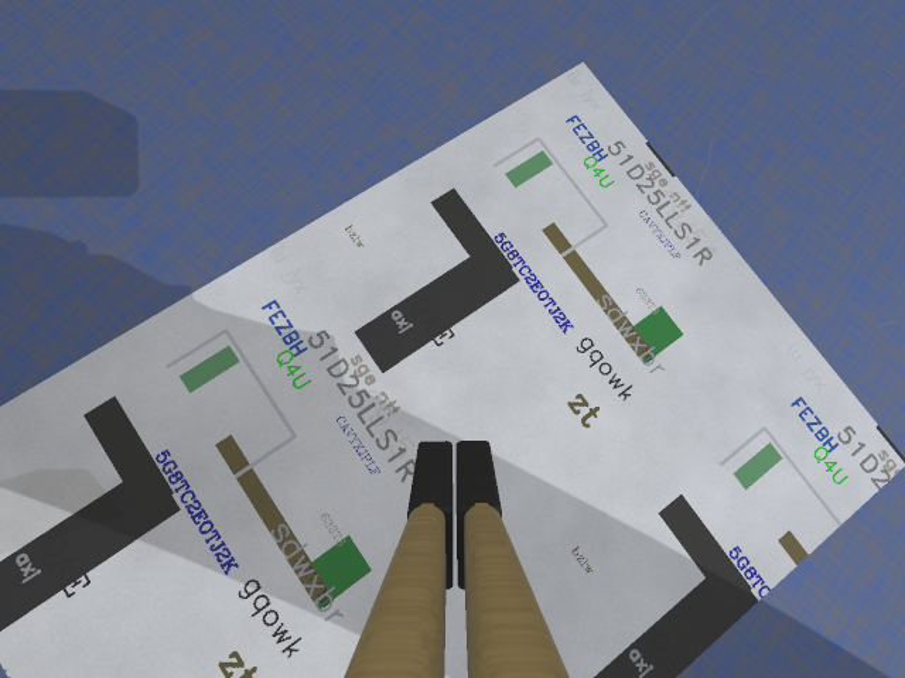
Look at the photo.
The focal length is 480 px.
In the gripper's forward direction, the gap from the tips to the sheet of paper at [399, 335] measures 77 millimetres.
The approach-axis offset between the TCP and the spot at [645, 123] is 123 millimetres.
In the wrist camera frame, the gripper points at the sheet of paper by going up.
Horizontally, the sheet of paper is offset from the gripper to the left.
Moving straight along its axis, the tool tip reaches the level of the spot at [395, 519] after 51 millimetres.
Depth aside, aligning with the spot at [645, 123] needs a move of 83 millimetres to the right and 100 millimetres up.
